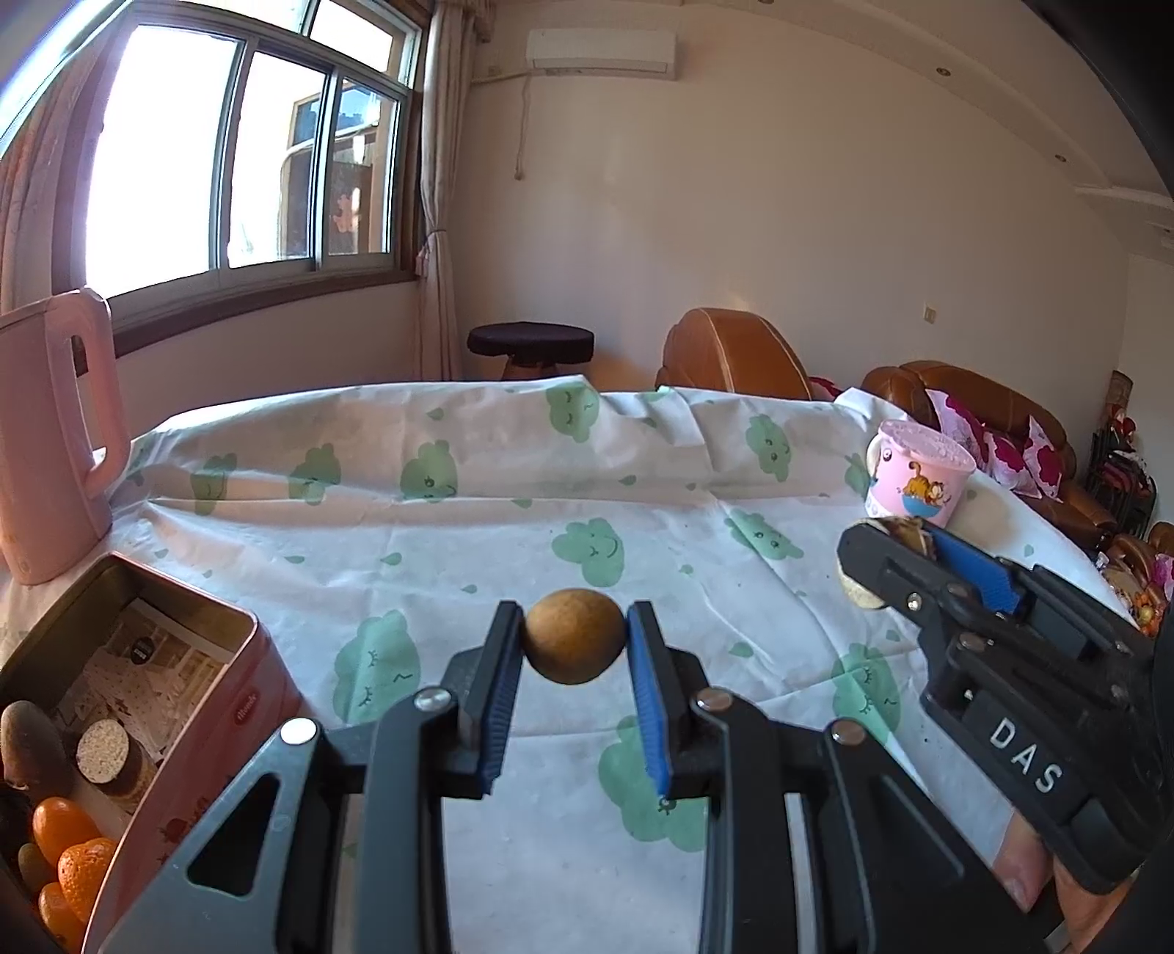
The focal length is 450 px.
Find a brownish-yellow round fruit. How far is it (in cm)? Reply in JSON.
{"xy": [577, 634], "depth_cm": 10.5}
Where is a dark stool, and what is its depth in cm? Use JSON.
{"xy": [536, 349], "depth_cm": 187.1}
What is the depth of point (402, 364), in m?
2.02
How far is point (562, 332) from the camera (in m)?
2.01
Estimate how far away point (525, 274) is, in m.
2.19
